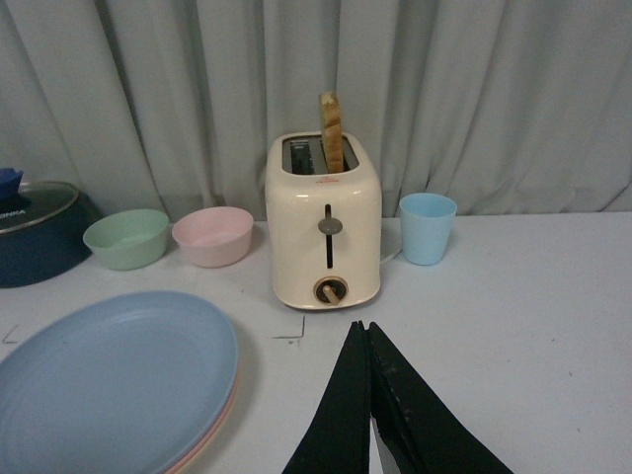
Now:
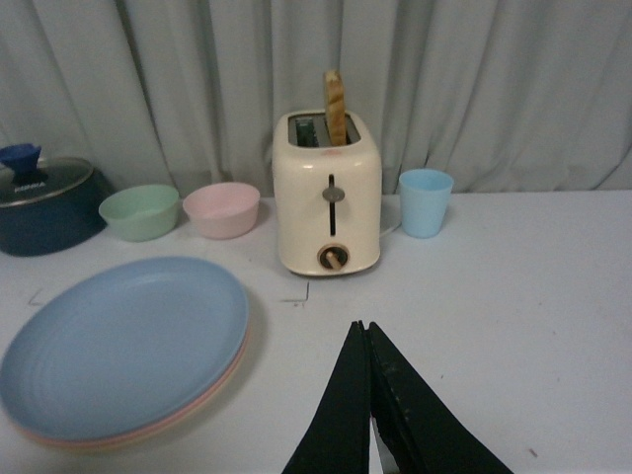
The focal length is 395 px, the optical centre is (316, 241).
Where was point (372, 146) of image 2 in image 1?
[371, 172]
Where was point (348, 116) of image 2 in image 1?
[345, 138]
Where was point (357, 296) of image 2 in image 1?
hidden
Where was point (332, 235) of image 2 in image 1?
[329, 268]
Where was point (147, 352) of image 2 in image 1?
[128, 399]
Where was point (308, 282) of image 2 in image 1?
[304, 317]
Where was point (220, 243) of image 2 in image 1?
[211, 272]
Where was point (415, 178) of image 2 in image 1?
[416, 203]
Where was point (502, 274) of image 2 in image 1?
[510, 305]
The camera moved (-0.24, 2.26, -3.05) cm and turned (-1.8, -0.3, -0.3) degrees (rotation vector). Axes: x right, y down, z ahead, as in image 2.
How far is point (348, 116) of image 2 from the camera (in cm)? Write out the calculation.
In image 1: (345, 138)
Lens distortion: small
Without the rotation = (345, 138) rotated by (1.8, 0.3, 0.3) degrees = (348, 125)
Parallax in y = 125 - 116 = 9 px, too small to triangulate
Estimated depth ≈ 56.6 cm
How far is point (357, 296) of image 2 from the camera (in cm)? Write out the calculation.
In image 1: hidden, so can't triangulate
Estimated depth ≈ 47.7 cm
